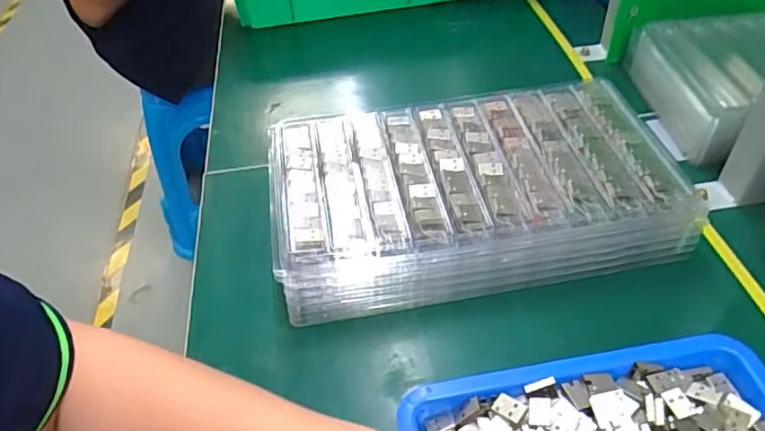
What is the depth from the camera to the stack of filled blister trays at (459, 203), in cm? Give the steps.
Edge pixels: (273, 266), (703, 198)
Real size across the view ≈ 33.8 cm
Size in pixels = √((703 - 273)² + (266 - 198)²) = 435 px
Focal length ≈ 580 px
Depth = focal length · real size / size in pixels = 580 · 33.8 / 435 = 45.1 cm
